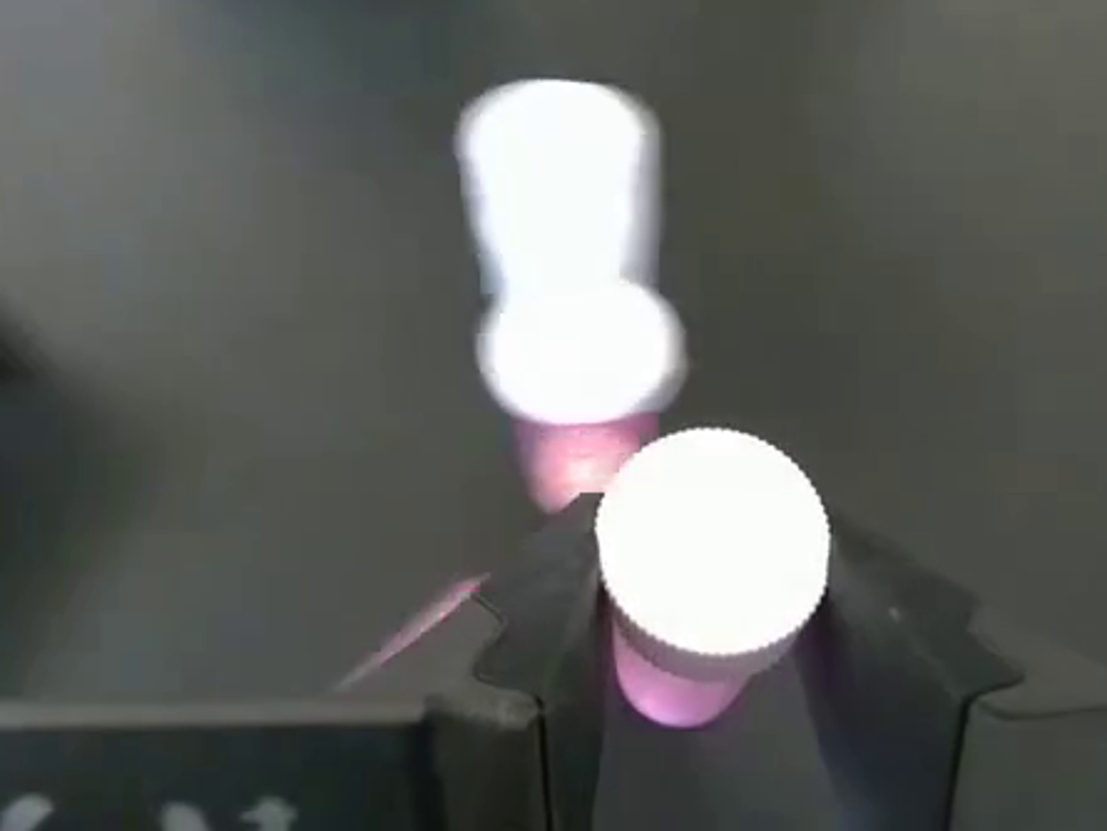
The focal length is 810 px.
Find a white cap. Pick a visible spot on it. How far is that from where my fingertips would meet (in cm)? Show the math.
Where the fingertips would meet: at (701, 532), depth ≈ 11.0 cm
White cap: at (710, 508), depth ≈ 8.8 cm
Ahead = object depth - fingertip depth = 8.8 - 11.0 = -2.2 cm
Right of the fingertips ≈ -0.1 cm
Down from the fingertips ≈ -0.6 cm
Straight-line distance = sqrt(ahead^2 + right^2 + down^2) = sqrt((-2.2)^2 + (-0.1)^2 + (-0.6)^2) = 2.3 cm
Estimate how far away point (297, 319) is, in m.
0.212
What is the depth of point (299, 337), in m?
0.209
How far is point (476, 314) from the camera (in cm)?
21.3
